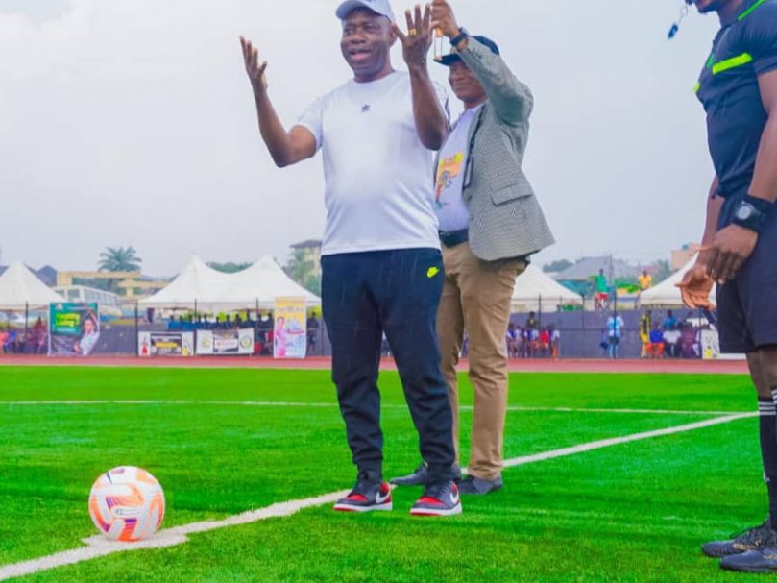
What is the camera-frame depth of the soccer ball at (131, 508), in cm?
388.7
